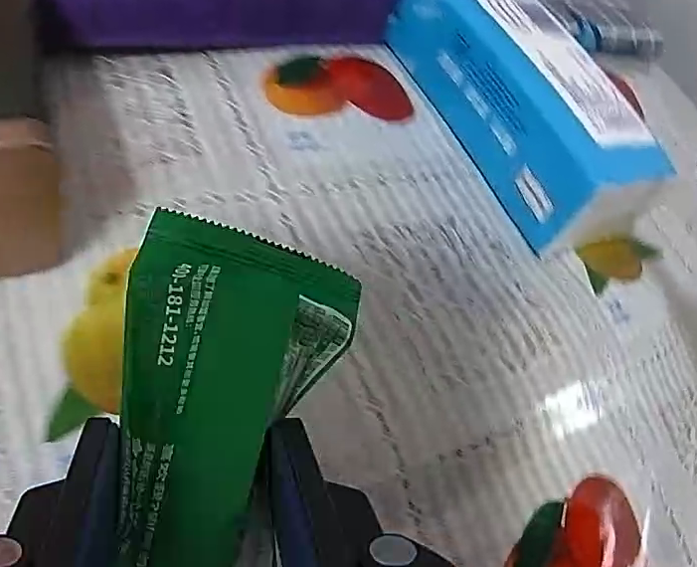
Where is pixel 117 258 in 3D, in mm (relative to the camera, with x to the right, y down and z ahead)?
(-80, -9, 202)

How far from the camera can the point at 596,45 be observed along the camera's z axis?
1.475ft

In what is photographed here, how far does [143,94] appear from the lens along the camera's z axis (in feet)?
0.82

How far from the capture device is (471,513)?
0.655ft

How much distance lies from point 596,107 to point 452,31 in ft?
0.26

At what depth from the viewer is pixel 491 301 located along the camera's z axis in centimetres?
25.5

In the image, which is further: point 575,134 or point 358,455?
point 575,134

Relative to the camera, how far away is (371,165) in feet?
0.90

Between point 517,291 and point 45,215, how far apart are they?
0.20m

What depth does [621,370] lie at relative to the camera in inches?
10.46

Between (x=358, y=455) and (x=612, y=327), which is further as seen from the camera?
(x=612, y=327)

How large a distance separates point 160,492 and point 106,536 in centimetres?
1.7

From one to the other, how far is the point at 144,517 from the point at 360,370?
11.9 cm

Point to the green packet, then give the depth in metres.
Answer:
[202, 436], 0.113 metres

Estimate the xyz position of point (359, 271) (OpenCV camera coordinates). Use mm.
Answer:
(4, -5, 238)

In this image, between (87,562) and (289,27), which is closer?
(87,562)

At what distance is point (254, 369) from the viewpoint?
0.12 meters

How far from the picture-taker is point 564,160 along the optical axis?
251mm
